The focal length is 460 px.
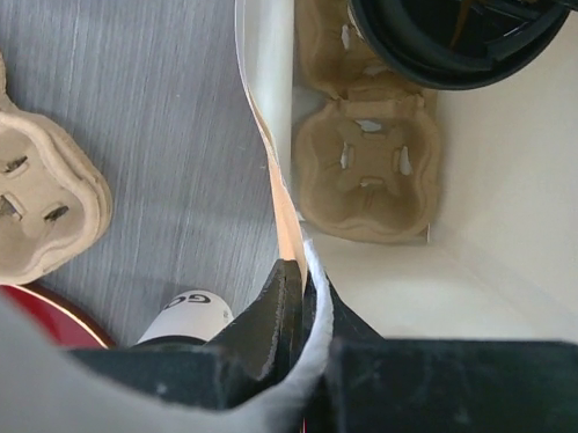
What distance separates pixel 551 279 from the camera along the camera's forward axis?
22.2 cm

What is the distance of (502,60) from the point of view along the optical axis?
16.6 cm

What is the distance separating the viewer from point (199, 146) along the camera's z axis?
0.36 meters

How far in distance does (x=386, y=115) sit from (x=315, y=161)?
0.06 metres

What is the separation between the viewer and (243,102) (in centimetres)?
35.8

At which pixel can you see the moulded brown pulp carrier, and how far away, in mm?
[367, 160], 360 mm

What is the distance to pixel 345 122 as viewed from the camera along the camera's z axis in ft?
1.14

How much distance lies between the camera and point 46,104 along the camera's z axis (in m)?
0.35

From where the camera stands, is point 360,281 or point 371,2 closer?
point 371,2

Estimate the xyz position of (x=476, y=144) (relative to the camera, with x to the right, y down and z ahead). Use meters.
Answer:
(0.126, -0.049, 0.300)

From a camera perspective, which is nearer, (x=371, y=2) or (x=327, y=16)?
(x=371, y=2)

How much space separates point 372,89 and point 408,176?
70 millimetres

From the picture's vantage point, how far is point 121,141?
1.186 feet

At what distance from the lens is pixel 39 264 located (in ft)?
1.04

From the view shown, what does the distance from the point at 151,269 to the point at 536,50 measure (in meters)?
0.32

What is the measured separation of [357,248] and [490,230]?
9.8 cm

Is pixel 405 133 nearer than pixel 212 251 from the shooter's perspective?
Yes

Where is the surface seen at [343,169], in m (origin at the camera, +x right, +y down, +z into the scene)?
(0.044, -0.038, 0.367)
